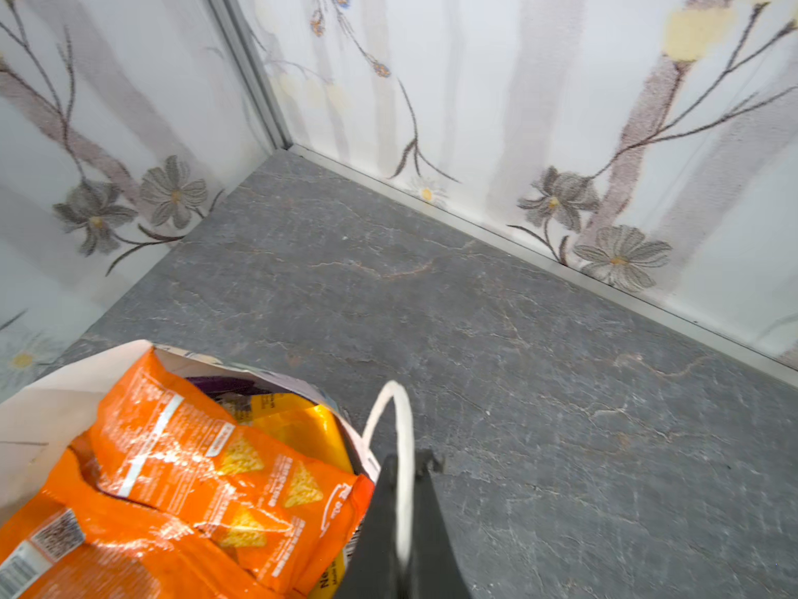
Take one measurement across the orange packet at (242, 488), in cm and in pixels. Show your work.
Real span ≈ 13.4 cm
Edges: (100, 403), (341, 548)
Span in the image = √((341 − 100)² + (548 − 403)²) = 281 px
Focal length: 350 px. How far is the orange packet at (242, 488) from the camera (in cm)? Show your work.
Depth = focal length × real span / span in the image = 350 × 13.4 / 281 = 16.7 cm
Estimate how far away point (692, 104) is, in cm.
30.0
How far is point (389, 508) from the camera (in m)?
0.08
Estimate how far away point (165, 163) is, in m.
0.52
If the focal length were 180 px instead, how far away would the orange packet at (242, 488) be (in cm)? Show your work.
Depth = focal length × real span / span in the image = 180 × 13.4 / 281 = 8.6 cm
